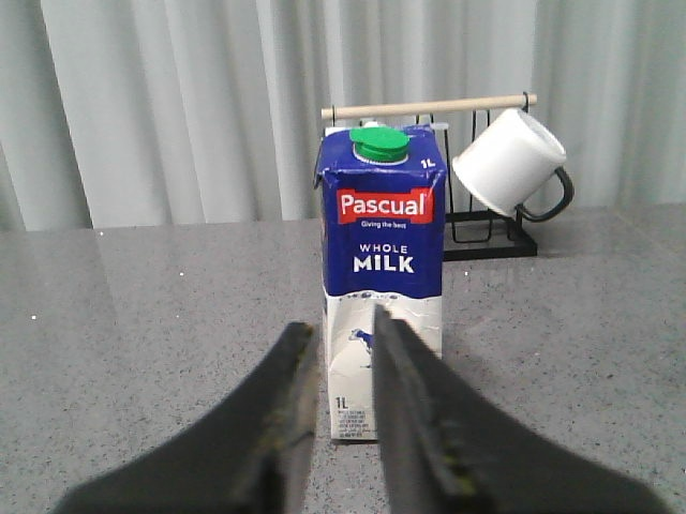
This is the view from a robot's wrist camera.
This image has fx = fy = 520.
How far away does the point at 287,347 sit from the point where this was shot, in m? 0.10 m
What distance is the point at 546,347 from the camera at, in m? 0.45 m
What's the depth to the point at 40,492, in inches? 13 in
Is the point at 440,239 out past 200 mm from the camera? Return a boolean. true
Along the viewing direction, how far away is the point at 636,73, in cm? 70 cm
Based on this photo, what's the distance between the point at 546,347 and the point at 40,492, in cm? 39 cm
